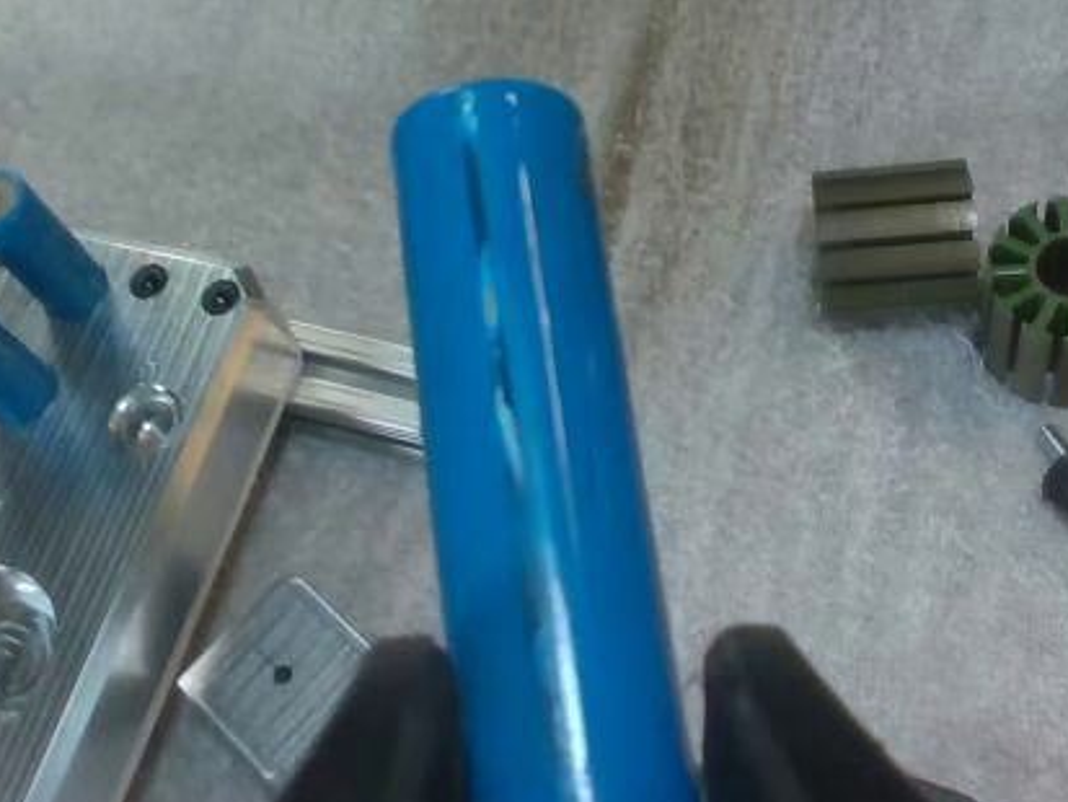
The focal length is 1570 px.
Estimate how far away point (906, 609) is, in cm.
39.3
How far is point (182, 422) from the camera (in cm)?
39.5
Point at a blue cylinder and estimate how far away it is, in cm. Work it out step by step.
Pixel: (552, 604)
Endpoints: (431, 485), (636, 457)
Size in pixels = √((636 - 431)² + (485 - 457)²) = 207 px
Real size ≈ 1.4 cm
Distance = focal length · real size / size in pixels = 1570 · 1.4 / 207 = 10.6 cm
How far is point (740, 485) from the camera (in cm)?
41.7
